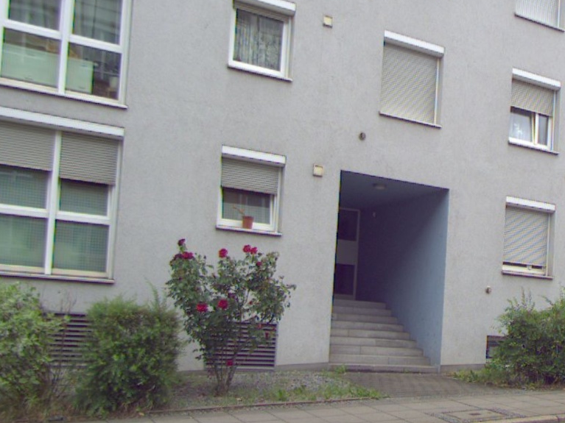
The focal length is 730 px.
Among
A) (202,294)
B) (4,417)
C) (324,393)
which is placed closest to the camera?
(4,417)

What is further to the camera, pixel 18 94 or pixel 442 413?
pixel 18 94

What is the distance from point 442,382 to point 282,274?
3.45m

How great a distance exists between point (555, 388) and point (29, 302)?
8019 mm

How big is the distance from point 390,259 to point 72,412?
29.4 feet

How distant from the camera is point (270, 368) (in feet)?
42.0

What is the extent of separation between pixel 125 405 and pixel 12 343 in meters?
1.52

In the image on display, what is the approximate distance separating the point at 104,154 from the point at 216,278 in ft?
10.7

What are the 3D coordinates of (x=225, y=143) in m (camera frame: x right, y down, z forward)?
(-0.94, -1.11, 13.13)

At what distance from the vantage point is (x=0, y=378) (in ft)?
30.2

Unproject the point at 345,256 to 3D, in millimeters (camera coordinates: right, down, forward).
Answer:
(1611, 1076, 18282)

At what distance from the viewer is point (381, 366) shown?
1396 centimetres

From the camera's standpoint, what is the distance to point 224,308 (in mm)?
11196

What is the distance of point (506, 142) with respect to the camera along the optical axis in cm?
1542

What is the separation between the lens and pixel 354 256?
1834 cm

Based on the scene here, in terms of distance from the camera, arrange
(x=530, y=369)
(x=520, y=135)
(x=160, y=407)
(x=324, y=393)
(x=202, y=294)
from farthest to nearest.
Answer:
(x=520, y=135)
(x=530, y=369)
(x=202, y=294)
(x=324, y=393)
(x=160, y=407)

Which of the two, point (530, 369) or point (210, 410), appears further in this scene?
point (530, 369)

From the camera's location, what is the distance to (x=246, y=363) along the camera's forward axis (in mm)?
12924

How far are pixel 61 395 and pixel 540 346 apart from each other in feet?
25.7

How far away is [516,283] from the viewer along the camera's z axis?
15217mm

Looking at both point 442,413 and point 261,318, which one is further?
point 261,318

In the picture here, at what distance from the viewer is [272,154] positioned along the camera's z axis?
44.1ft

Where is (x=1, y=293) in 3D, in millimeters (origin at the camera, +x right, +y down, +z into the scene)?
(-3344, 992, 9460)
